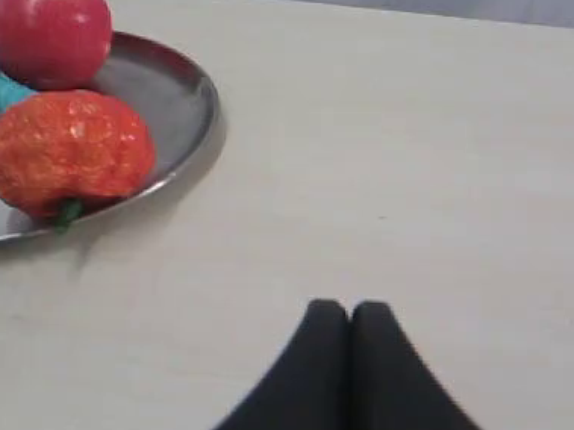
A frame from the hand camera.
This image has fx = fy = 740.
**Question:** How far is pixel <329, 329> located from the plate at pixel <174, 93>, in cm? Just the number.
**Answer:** 43.6

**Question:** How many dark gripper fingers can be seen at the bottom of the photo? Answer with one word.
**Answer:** Two

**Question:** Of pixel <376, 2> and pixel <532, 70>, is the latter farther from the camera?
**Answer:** No.

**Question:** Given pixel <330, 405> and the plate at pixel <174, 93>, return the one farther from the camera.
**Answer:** plate at pixel <174, 93>

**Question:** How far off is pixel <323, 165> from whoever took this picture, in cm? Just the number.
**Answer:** 46.6

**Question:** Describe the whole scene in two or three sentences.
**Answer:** A grey metal plate sits on a pale tabletop at the left, partly cut off by the edge of the photo. On it are a shiny orange-red object shaped like a pepper with a green stem, a round pinkish-red object, and a bit of something teal. The dark tips of a gripper point in from the bottom, and the rest of the table is mostly bare.

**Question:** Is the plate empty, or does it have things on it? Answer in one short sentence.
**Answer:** The plate has things on it.

